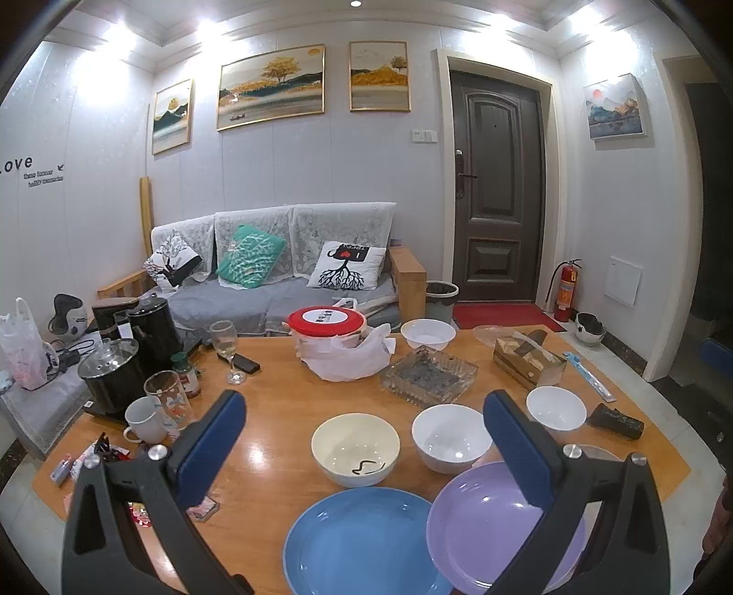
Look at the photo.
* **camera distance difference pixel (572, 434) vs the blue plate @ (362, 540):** 117 mm.
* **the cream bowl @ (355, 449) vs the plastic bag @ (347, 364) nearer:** The cream bowl.
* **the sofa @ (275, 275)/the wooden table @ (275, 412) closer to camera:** The wooden table.
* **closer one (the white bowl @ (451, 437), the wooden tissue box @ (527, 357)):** The white bowl.
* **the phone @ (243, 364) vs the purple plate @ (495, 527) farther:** The phone.
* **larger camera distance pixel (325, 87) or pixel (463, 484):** Pixel (325, 87).
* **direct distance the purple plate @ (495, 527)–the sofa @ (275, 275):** 1734 mm.
